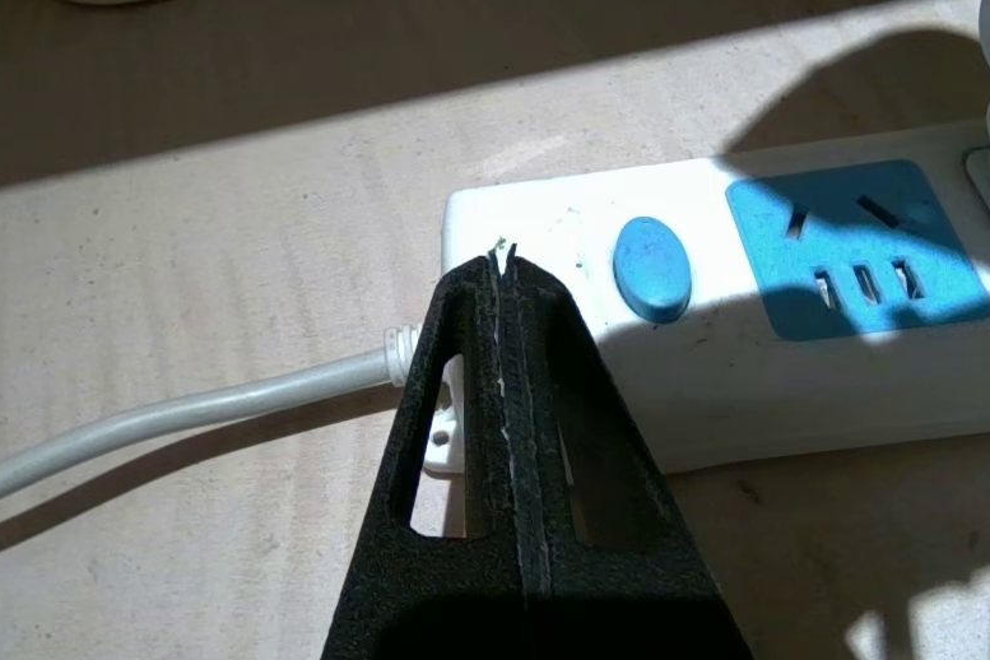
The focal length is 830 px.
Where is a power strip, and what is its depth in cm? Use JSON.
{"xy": [879, 357], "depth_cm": 12.6}
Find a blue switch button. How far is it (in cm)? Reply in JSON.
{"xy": [652, 266], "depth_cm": 13.2}
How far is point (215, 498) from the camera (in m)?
0.162
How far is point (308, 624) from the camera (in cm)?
14.7
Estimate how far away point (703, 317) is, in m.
0.130
